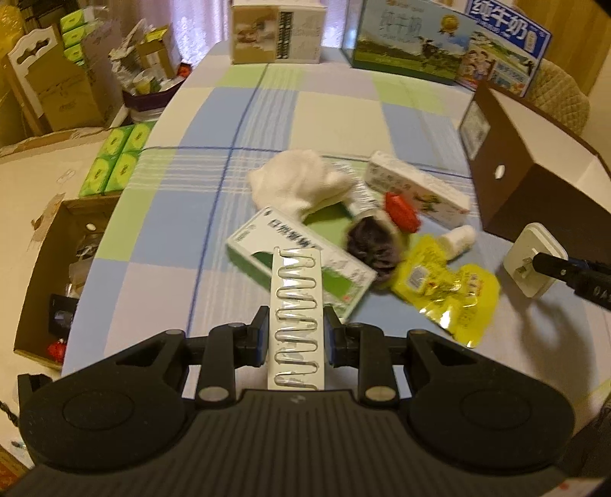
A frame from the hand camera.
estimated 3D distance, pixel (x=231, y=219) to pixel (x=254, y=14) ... 41 centimetres
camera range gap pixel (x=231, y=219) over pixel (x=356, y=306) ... 4 centimetres
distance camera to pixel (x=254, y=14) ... 39 centimetres
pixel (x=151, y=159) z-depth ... 32 centimetres
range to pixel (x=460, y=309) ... 23 centimetres
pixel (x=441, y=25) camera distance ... 41 centimetres
